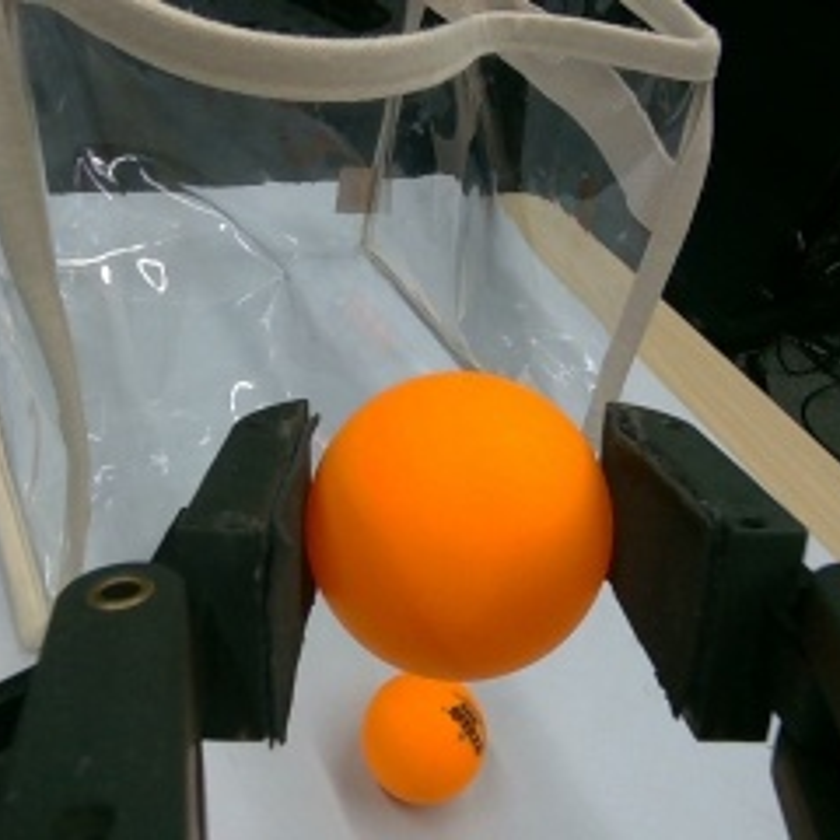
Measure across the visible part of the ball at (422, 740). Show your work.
True size ≈ 3.8 cm
Edge pixels: (362, 740), (484, 740)
Apparent size = 484 − 362 = 122 px
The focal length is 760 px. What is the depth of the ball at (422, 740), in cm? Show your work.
Distance from the camera = focal length × true size / apparent size = 760 × 3.8 / 122 = 23.7 cm
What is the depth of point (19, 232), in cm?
15.1
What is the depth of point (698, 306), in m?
1.606
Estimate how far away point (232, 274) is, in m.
0.407
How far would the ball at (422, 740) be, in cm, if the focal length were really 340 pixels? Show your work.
Distance from the camera = focal length × true size / apparent size = 340 × 3.8 / 122 = 10.6 cm
